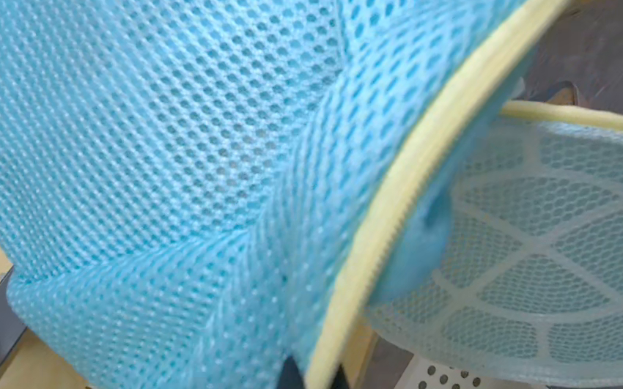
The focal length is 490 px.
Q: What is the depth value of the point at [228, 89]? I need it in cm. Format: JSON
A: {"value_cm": 12.1}
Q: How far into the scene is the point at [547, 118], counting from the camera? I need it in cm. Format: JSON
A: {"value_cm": 11.6}
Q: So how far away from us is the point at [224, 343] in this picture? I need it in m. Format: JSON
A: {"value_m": 0.116}
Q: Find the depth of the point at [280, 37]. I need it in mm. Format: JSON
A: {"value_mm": 115}
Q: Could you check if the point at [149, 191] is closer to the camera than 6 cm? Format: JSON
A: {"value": false}
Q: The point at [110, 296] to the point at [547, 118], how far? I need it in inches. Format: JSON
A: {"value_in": 4.9}
